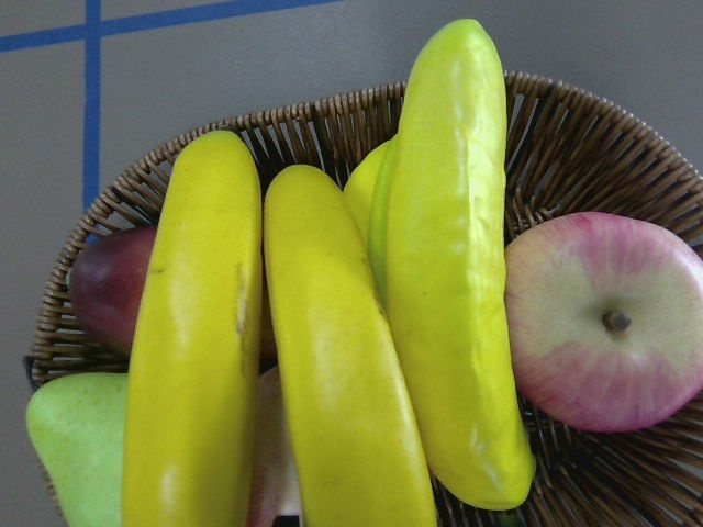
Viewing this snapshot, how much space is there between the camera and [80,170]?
0.29m

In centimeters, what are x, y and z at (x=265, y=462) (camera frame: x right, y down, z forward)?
(-2.9, 6.8, 17.2)

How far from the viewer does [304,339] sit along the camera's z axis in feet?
0.49

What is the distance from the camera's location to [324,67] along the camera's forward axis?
28.3 cm

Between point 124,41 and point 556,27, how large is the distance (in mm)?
246

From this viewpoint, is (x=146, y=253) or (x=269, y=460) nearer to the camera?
(x=269, y=460)

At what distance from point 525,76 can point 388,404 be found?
157 mm

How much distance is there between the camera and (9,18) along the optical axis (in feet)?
1.02

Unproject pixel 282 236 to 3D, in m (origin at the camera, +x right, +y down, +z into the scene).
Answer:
(-0.023, -0.009, 0.172)

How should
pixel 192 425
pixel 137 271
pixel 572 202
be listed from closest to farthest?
1. pixel 192 425
2. pixel 137 271
3. pixel 572 202

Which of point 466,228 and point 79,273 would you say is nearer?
point 466,228

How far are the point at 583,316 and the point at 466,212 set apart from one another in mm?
56

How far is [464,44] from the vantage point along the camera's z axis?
0.559 feet

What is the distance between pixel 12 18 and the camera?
12.26 inches

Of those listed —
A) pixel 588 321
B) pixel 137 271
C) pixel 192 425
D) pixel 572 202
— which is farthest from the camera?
pixel 572 202

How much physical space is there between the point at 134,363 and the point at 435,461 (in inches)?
4.01

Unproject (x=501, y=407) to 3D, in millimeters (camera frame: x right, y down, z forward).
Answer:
(47, 46, 159)

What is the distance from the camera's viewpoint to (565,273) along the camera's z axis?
0.17 meters

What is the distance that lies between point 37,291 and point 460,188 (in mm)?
252

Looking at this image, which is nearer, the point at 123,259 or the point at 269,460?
the point at 269,460

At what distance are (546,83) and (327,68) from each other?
12.0 cm

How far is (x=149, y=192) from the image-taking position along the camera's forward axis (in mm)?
250

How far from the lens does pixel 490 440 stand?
0.16 metres
